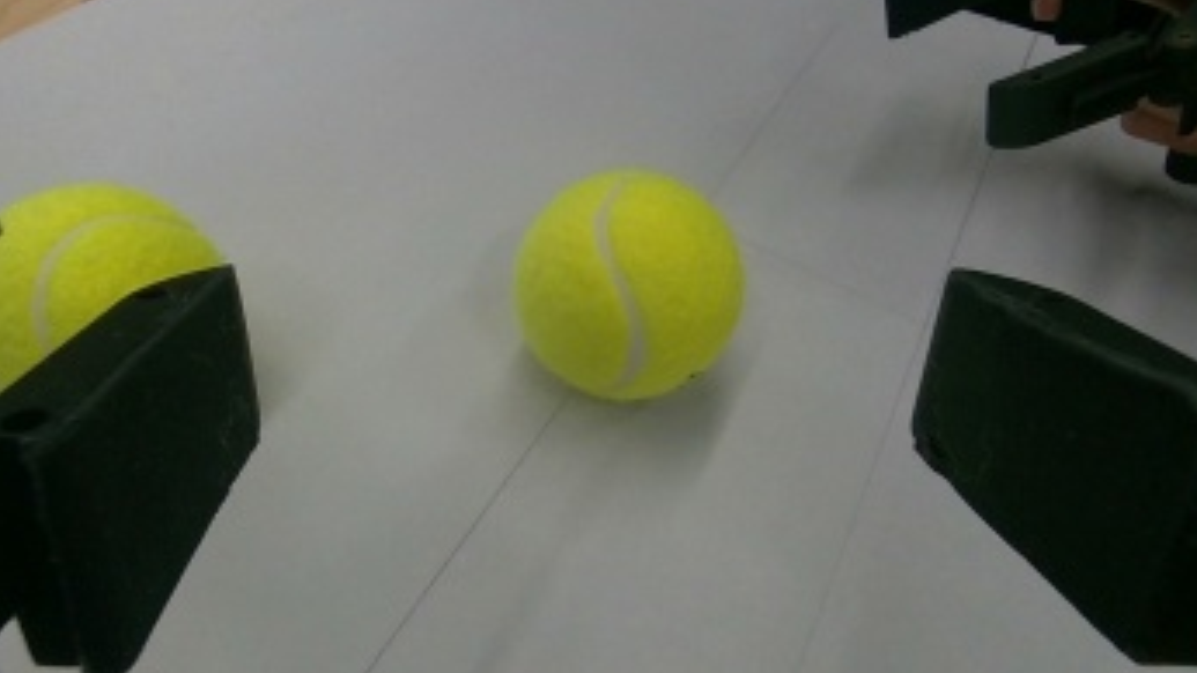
depth of the tennis ball located at (626, 272) (centimetres): 19.2
the tennis ball located at (626, 272) span across (centimetres): 6.3
